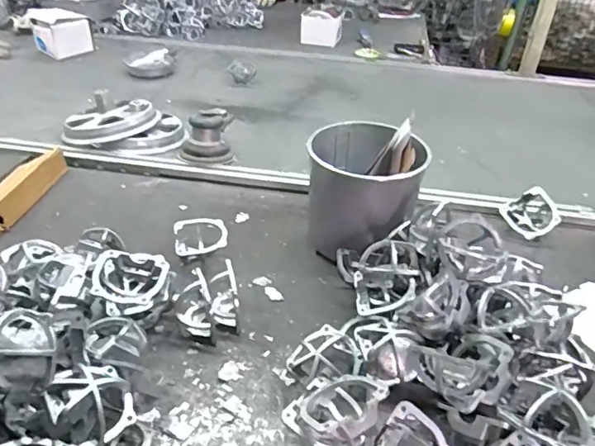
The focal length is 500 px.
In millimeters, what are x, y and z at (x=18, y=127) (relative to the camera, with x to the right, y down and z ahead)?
(-652, -223, 1161)

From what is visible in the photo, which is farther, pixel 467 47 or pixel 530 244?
pixel 467 47

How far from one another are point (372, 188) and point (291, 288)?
193 mm

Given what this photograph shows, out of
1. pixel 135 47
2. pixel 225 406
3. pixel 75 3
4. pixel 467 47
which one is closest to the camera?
pixel 225 406

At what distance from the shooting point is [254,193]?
0.971m

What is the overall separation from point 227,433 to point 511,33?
6.928ft

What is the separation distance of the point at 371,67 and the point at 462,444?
1279mm

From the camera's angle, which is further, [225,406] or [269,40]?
[269,40]

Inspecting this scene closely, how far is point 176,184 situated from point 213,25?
1.174 meters

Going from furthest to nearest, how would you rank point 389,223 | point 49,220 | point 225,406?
1. point 49,220
2. point 389,223
3. point 225,406

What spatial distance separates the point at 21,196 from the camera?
860 millimetres

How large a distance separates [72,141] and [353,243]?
0.667m

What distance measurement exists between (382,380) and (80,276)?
0.385 metres

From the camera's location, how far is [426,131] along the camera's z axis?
118.0cm

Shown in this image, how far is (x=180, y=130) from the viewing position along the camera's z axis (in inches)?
44.84

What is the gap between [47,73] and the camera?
1.434m

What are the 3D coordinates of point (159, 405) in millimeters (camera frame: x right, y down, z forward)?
(-157, 208, 568)

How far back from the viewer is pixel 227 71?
150.6 cm

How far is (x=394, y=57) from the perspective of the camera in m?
1.684

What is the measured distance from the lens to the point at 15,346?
45.8cm

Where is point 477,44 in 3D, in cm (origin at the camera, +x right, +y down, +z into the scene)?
(92.4, -91.9, 255.2)

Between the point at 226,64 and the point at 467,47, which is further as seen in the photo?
the point at 467,47

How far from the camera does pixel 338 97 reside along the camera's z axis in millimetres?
1420
